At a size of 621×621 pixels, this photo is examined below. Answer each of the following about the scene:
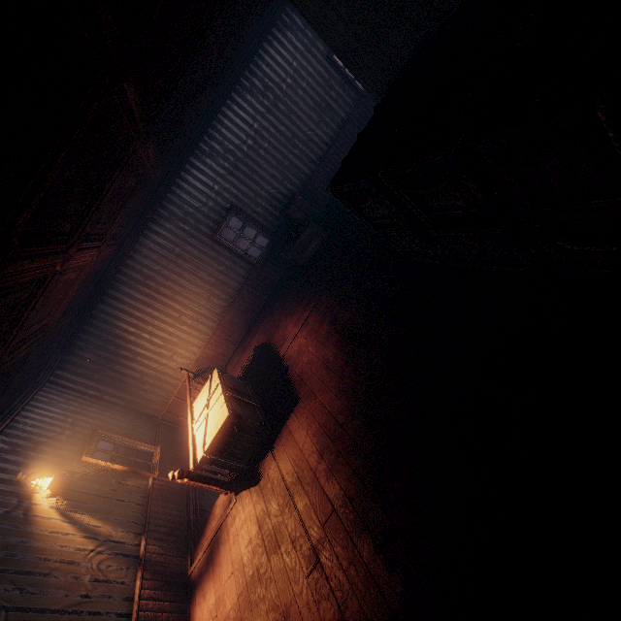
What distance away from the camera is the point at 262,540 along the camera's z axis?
4402mm

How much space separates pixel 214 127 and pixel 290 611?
962cm

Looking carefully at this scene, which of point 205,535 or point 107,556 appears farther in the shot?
point 205,535

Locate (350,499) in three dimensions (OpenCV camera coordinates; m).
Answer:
(0.46, 2.17, 3.58)

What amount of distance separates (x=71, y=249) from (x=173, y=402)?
6.34 meters

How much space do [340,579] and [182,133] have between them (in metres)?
7.76

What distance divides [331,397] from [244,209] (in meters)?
6.21

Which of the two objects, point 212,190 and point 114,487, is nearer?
point 114,487

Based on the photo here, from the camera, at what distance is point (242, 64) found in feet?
26.1

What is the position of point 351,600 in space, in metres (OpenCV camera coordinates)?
(0.40, 2.81, 3.02)

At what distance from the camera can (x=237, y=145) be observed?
8367 millimetres

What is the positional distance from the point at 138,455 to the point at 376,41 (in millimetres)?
10286

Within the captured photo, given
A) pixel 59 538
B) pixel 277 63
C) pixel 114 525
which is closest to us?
pixel 59 538

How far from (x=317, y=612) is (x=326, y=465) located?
1.42 metres

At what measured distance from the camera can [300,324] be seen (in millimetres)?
6836

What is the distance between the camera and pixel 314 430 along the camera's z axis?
4.71m

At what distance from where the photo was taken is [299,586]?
11.7 ft

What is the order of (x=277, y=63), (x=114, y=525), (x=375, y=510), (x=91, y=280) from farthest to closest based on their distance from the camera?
(x=277, y=63)
(x=91, y=280)
(x=114, y=525)
(x=375, y=510)

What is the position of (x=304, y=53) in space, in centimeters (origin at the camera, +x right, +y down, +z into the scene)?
(-17, -703, 850)

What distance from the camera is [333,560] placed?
3.38 metres

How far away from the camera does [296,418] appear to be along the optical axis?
523cm

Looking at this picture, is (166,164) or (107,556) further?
(166,164)

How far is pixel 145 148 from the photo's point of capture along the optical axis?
4414 mm
